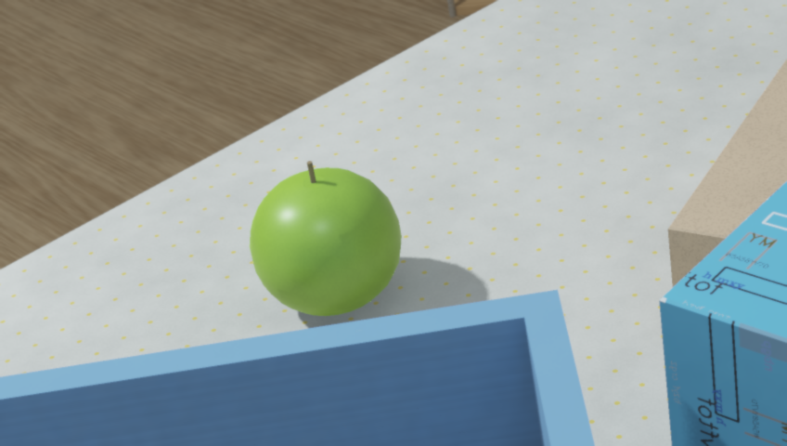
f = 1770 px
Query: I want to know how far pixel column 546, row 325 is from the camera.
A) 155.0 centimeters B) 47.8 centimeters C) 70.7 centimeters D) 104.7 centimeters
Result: B) 47.8 centimeters
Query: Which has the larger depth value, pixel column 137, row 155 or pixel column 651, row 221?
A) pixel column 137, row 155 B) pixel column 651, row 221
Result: A) pixel column 137, row 155
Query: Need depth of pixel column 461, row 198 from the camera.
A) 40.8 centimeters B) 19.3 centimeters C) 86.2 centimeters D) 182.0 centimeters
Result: C) 86.2 centimeters
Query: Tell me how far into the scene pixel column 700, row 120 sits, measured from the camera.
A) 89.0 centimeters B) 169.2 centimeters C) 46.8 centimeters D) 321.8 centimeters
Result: A) 89.0 centimeters
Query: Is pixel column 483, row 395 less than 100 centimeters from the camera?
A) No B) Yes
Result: B) Yes
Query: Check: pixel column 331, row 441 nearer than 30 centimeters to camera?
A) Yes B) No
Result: B) No
